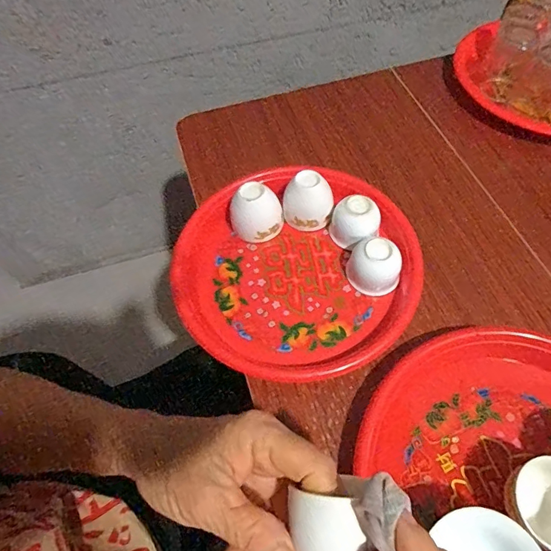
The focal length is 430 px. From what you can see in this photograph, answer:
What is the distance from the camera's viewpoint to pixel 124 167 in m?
0.895

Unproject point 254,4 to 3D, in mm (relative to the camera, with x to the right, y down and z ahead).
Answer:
(-33, -441, 686)

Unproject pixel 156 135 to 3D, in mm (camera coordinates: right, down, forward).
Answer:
(-226, -272, 846)

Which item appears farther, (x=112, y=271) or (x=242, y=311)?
(x=112, y=271)

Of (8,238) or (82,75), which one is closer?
(82,75)

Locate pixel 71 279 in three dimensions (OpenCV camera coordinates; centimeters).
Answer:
(-49.3, 0.7, 110.6)

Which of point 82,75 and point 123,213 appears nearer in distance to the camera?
point 82,75

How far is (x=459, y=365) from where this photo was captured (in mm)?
376

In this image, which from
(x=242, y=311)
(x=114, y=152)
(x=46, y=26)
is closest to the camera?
(x=242, y=311)

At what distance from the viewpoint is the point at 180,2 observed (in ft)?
2.164

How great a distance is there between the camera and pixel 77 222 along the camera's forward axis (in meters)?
0.997

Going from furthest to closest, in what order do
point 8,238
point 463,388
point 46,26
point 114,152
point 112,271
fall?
point 112,271, point 8,238, point 114,152, point 46,26, point 463,388

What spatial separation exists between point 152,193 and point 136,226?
0.110 m

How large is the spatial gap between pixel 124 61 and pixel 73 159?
23.1 centimetres

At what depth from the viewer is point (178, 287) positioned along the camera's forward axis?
0.441 metres

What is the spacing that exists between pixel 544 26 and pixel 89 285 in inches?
41.07

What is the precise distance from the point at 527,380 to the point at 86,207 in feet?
2.949

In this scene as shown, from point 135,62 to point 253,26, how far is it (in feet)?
0.674

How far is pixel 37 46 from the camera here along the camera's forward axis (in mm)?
661

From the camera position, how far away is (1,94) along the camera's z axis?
716 mm

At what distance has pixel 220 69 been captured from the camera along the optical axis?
76.5 cm

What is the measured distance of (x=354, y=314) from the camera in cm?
42.0

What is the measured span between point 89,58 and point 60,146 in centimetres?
19.2
